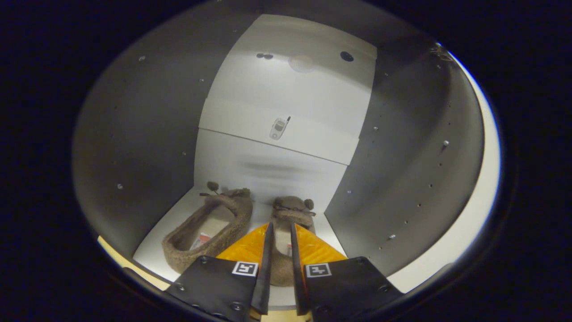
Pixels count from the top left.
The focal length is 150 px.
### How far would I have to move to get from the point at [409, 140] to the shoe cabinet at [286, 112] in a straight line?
23.8 cm

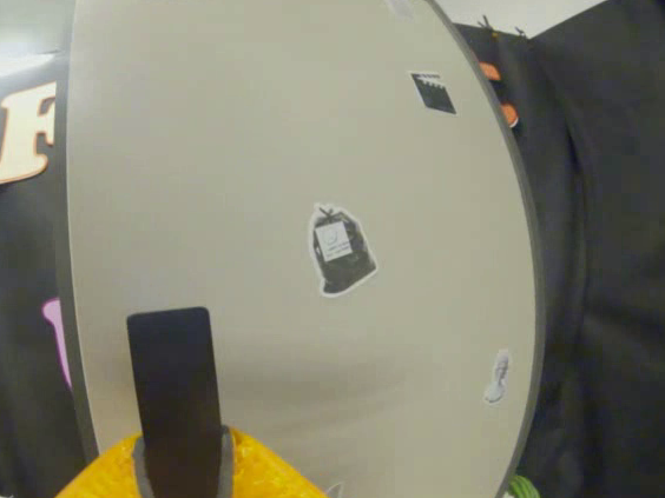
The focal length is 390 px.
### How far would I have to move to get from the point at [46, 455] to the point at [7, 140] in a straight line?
88.0 cm

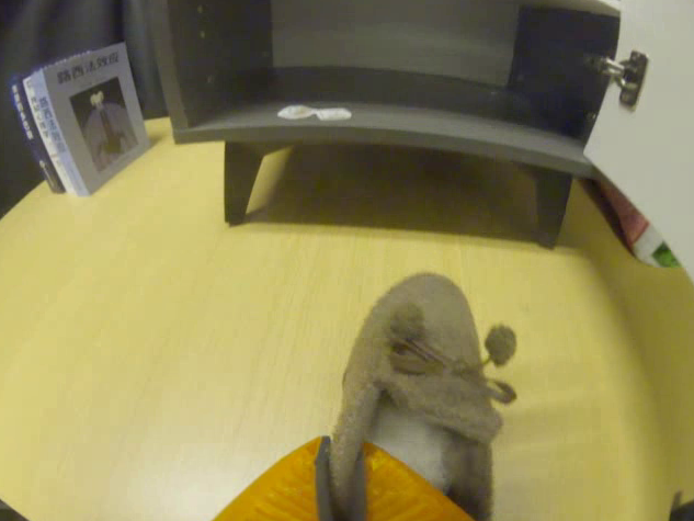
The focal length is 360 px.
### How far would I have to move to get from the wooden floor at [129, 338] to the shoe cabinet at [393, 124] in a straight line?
29.4 cm

